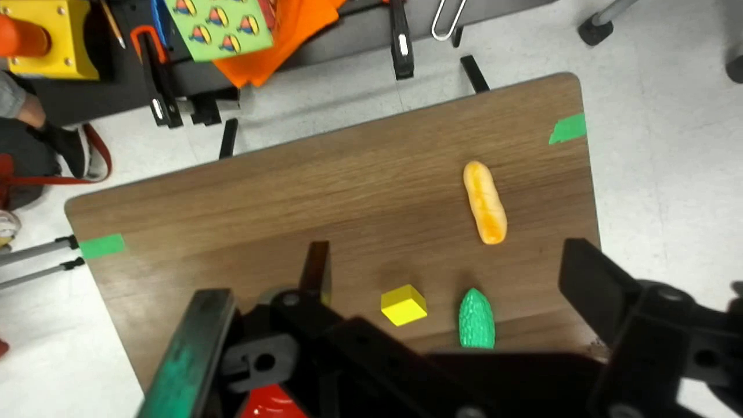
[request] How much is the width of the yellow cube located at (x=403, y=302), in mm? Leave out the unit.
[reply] 53
